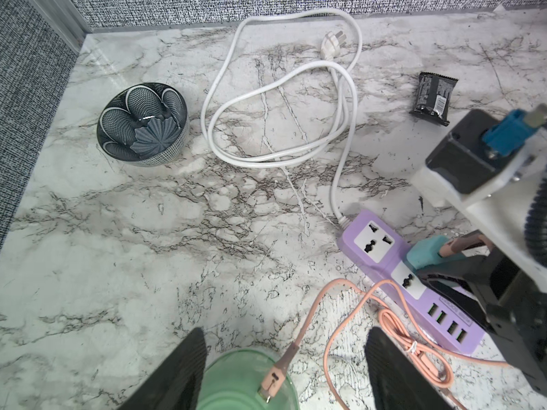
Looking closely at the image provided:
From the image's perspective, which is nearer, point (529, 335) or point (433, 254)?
point (529, 335)

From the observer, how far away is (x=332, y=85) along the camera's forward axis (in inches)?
14.28

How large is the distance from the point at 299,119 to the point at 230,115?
107 millimetres

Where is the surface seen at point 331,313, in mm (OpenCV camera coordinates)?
(65, 113, 252)

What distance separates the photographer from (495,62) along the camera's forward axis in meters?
0.357

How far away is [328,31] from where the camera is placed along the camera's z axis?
40.5 cm

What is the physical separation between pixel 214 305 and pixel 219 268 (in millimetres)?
39

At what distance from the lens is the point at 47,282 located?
288 mm

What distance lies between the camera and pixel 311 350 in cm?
24.1

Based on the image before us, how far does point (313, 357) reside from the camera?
0.239 meters

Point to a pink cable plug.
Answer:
(274, 376)

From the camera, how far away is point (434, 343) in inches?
9.13

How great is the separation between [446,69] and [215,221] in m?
0.420

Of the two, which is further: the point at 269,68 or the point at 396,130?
the point at 269,68

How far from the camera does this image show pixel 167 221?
0.996 feet

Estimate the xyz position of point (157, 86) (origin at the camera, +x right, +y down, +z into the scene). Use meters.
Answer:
(-0.152, -0.146, 0.310)

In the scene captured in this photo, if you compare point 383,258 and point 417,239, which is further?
point 417,239

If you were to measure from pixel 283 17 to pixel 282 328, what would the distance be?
19.03 inches
